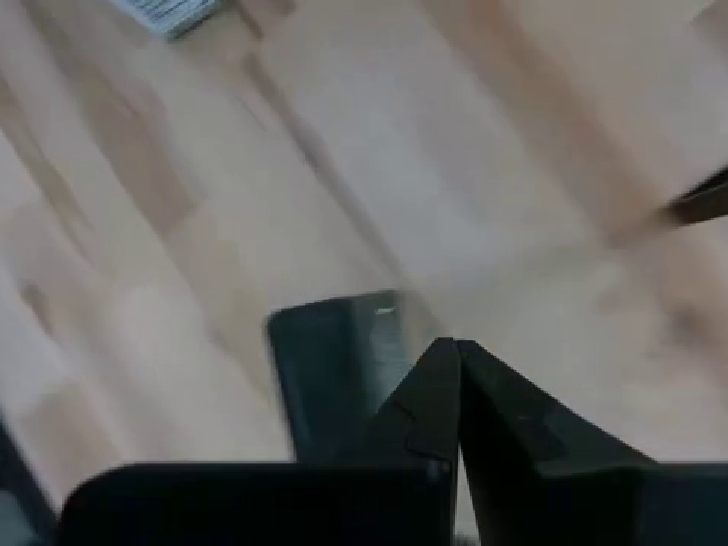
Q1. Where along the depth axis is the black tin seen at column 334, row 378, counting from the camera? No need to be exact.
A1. 157mm

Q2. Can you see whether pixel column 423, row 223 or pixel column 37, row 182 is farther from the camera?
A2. pixel column 37, row 182

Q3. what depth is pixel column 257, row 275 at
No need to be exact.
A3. 254mm

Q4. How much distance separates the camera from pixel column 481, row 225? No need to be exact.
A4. 224mm

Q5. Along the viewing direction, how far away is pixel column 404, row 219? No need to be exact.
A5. 234mm

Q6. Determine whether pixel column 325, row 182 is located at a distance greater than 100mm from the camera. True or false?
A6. true

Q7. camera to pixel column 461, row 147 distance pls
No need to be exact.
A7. 226mm

